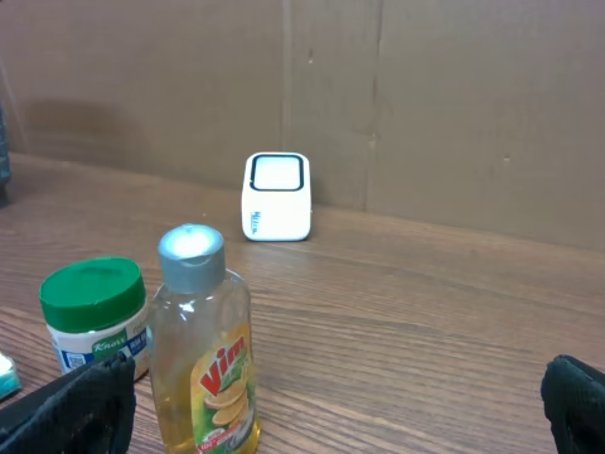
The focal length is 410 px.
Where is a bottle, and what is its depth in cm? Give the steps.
Position in the image: (203, 370)
Opposite edges: (150, 343), (250, 336)
Span in the image = √((250 - 150)² + (343 - 336)²) = 100 px
Actual span ≈ 5.2 cm
Depth = focal length × actual span / span in the image = 410 × 5.2 / 100 = 21.3 cm
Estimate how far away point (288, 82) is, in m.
0.619
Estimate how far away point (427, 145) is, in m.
0.592
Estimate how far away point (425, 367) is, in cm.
35.5
